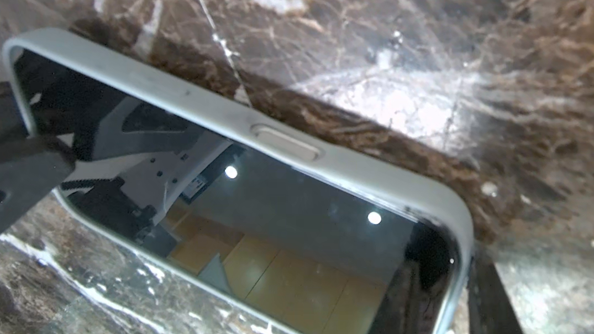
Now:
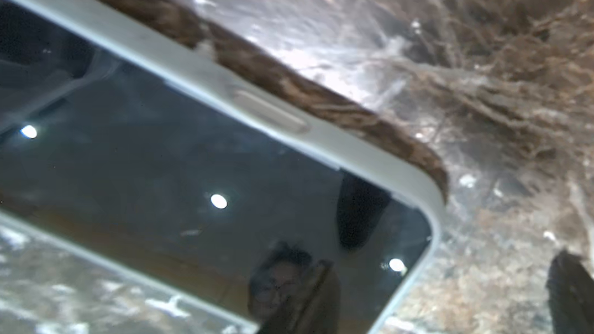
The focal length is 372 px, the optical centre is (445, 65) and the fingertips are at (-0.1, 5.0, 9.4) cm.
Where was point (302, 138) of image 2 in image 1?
[317, 166]
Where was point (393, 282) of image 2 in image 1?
[436, 306]
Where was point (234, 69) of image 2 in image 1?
[263, 108]
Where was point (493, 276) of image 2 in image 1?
[547, 296]
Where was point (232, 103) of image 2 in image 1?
[258, 141]
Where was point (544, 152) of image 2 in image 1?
[564, 147]
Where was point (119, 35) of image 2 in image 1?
[170, 95]
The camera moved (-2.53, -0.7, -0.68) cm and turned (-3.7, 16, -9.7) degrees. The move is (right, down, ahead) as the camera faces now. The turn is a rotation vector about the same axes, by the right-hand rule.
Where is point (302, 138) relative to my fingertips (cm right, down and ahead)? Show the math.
In image 1: (317, 166)
Lens distortion: small
Without the rotation = (317, 166) rotated by (3.7, -16, 9.7) degrees = (172, 119)
Parallax in x = 172 - 302 = -130 px
Pixels from centre = 172 - 445 = -273 px
Depth = (focal length * move right - pixels from centre * move ahead) / parallax = (372 * (-2.53) - (-273) * (-0.68)) / (-130) = (-941.16 - 185.64) / (-130) = -1126.8 / (-130) = 8.7 cm
Right of the camera = (x - centre x) * depth / focal length = (302 - 445) * 8.7 / 372 = -3.3 cm
Down from the camera = (y - centre y) * depth / focal length = (138 - 65) * 8.7 / 372 = 1.7 cm
Offset = (right, down, depth) - fingertips = (-3.3, 1.7, 8.7) - (-0.1, 5.0, 9.4) = (-3.2, -3.3, -0.7) cm
Between the fingers? no
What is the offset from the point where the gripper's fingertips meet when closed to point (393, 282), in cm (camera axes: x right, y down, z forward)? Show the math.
In image 1: (436, 306)
Lens distortion: small
Without the rotation = (436, 306) rotated by (3.7, -16, 9.7) degrees = (291, 273)
Parallax in x = 291 - 393 = -102 px
Pixels from centre = 291 - 445 = -154 px
Depth = (focal length * move right - pixels from centre * move ahead) / parallax = (372 * (-2.53) - (-154) * (-0.68)) / (-102) = (-941.16 - 104.72) / (-102) = -1045.88 / (-102) = 10.3 cm
Right of the camera: about -1.4 cm
Down from the camera: about 5.7 cm
Offset = (right, down, depth) - fingertips = (-1.4, 5.7, 10.3) - (-0.1, 5.0, 9.4) = (-1.3, 0.7, 0.9) cm
Between the fingers? maybe
